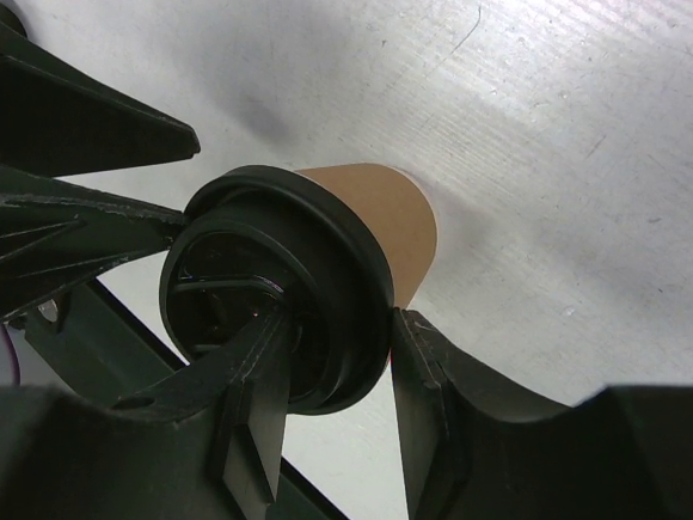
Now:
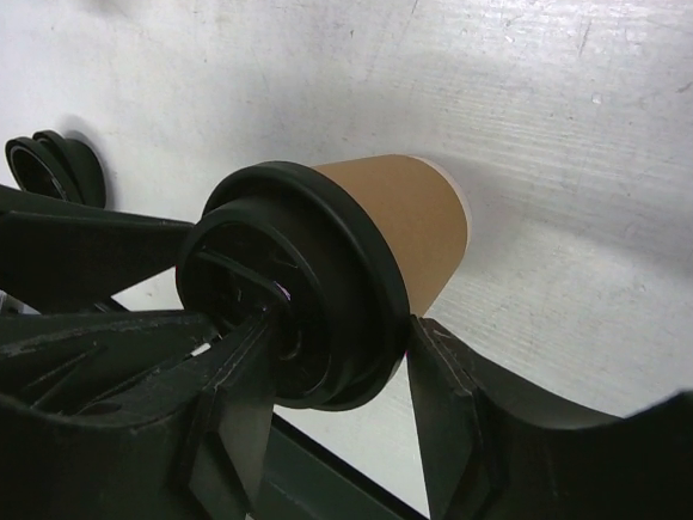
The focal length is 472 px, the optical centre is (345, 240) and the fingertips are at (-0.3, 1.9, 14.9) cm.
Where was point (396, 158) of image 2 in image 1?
[386, 171]
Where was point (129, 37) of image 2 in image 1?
out of view
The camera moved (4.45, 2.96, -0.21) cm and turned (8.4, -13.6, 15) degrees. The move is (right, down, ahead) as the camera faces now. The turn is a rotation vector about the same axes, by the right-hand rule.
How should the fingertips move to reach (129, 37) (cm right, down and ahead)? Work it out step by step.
In image 1: out of view, so can't triangulate
Depth ≈ 31.2 cm
Right of the camera ≈ -14.4 cm
Down from the camera ≈ -13.6 cm
Offset = (right, down, depth) - fingertips = (-14.4, -13.6, 31.2) - (-0.3, 1.9, 14.9) = (-14.1, -15.5, 16.3) cm
Would the fingertips close on that exact spot? no
